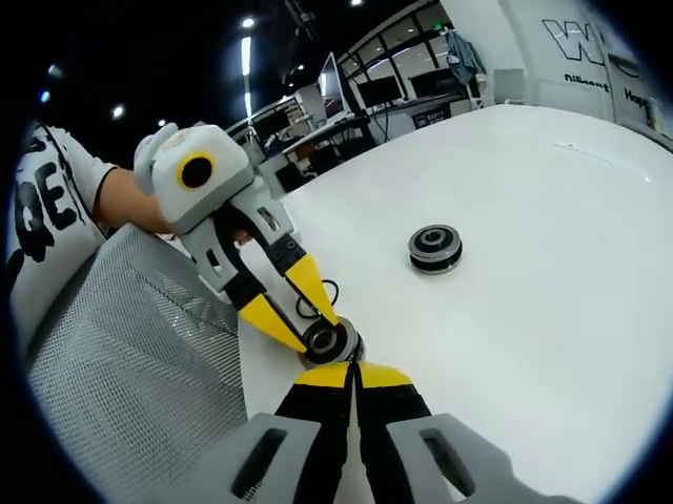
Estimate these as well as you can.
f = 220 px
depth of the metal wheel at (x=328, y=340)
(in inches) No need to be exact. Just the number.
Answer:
5
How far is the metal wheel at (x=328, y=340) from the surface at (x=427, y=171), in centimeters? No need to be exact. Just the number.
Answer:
30
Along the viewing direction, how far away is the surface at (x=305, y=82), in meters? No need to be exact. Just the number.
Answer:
3.57
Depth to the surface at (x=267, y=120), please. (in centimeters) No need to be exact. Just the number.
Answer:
280
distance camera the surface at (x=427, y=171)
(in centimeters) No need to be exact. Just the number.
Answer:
32
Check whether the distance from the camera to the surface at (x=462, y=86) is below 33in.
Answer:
No.
